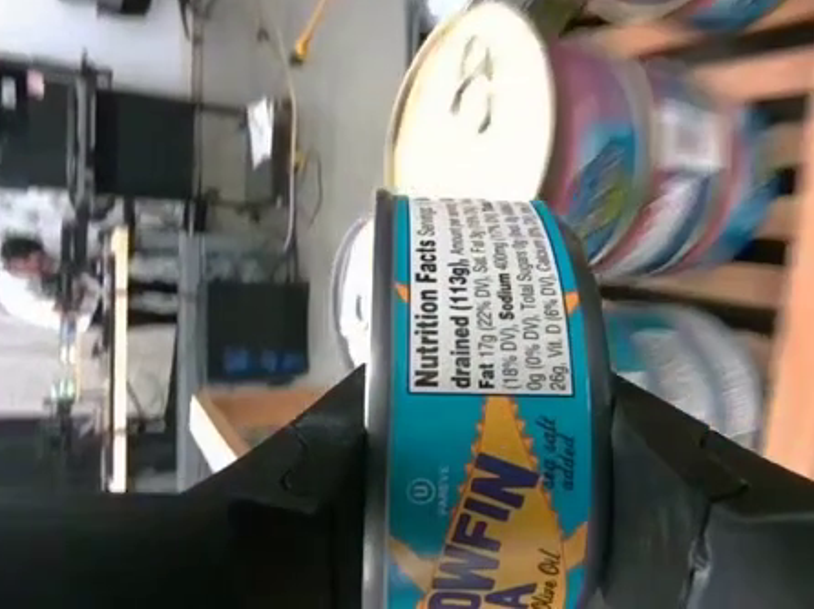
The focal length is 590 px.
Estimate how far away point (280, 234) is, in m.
3.092
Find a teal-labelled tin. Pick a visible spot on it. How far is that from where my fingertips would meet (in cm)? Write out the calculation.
Where the fingertips would meet: at (472, 390), depth ≈ 11.0 cm
Teal-labelled tin: at (488, 429), depth ≈ 7.4 cm
Forward = object depth − fingertip depth = 7.4 − 11.0 = -3.6 cm
Right of the fingertips ≈ -0.1 cm
Down from the fingertips ≈ -0.1 cm
Straight-line distance = √(forward² + right² + down²) = √((-3.6)² + (-0.1)² + (-0.1)²) = 3.6 cm
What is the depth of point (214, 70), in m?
4.180
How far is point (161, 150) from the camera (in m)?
2.833
